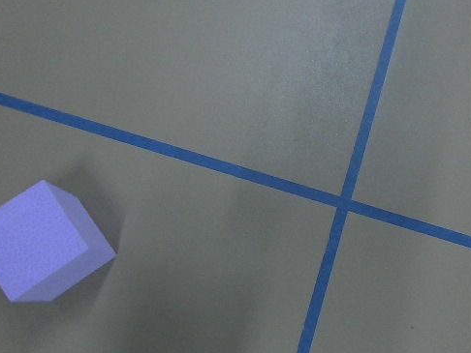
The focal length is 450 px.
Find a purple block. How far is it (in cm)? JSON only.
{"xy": [47, 244], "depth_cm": 30.3}
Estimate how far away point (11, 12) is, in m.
0.403
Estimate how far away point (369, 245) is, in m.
0.383
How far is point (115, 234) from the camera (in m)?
0.369
